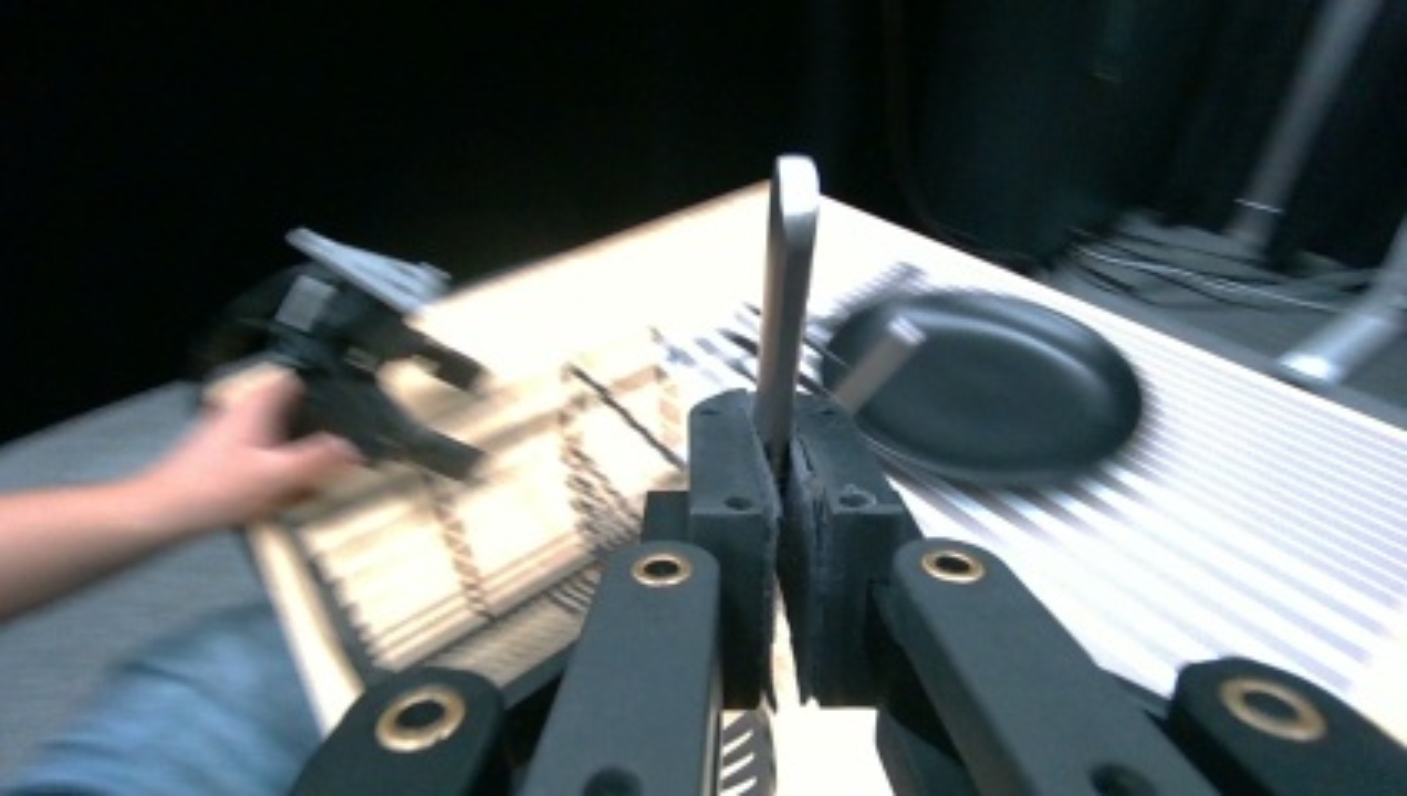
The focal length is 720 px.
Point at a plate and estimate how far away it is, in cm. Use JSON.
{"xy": [1010, 406], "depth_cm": 47.9}
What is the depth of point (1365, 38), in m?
1.59
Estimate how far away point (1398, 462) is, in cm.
43.1
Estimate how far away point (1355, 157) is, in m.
1.69
